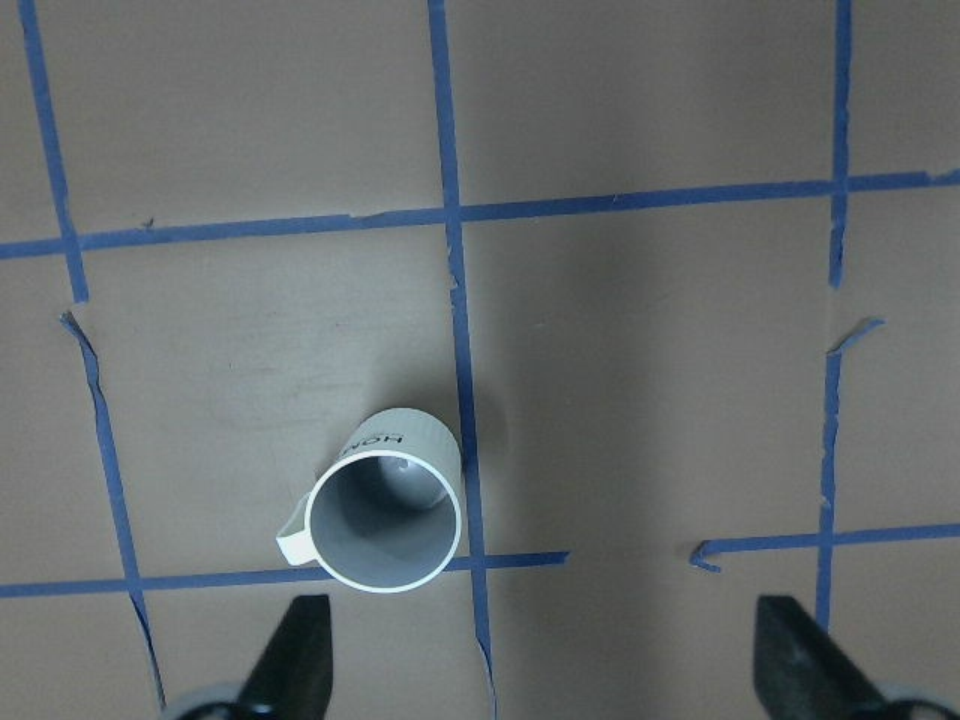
Would the hand remain short of the cup at (383, 509) following a 20 centimeters forward move along its axis? yep
The cup at (383, 509) — left of the gripper or not? yep
